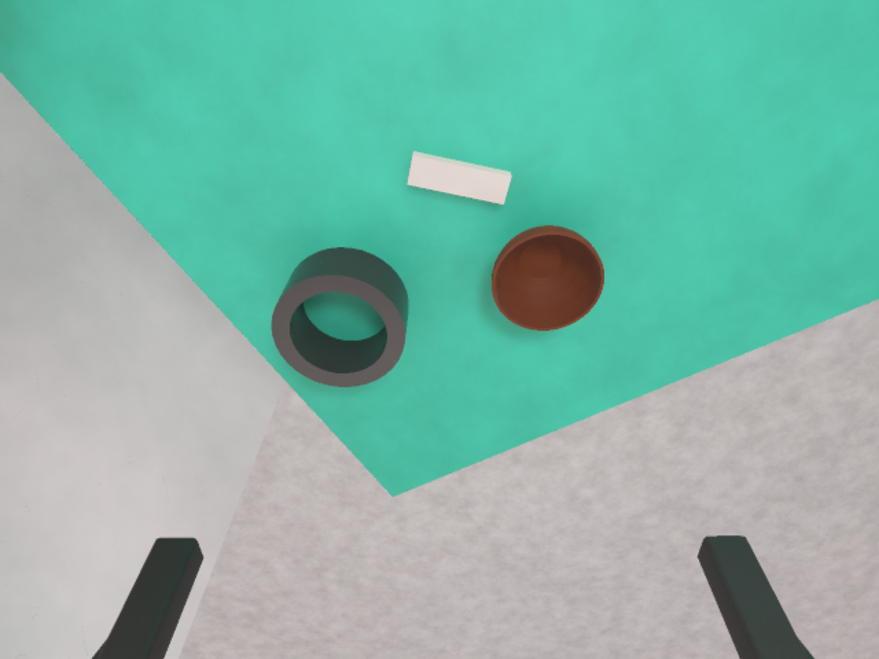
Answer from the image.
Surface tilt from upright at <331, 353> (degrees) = 0°
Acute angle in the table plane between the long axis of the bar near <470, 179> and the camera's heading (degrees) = 80°
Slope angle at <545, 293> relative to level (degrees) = 44°
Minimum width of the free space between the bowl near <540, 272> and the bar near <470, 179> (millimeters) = 25 mm
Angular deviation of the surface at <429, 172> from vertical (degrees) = 90°
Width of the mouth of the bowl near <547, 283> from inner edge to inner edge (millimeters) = 79 mm
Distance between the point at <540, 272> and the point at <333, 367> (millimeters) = 186 mm
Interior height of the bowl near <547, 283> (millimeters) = 40 mm
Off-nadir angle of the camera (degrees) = 33°
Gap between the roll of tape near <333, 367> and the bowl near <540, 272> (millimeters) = 71 mm
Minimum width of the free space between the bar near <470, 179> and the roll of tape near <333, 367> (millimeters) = 68 mm
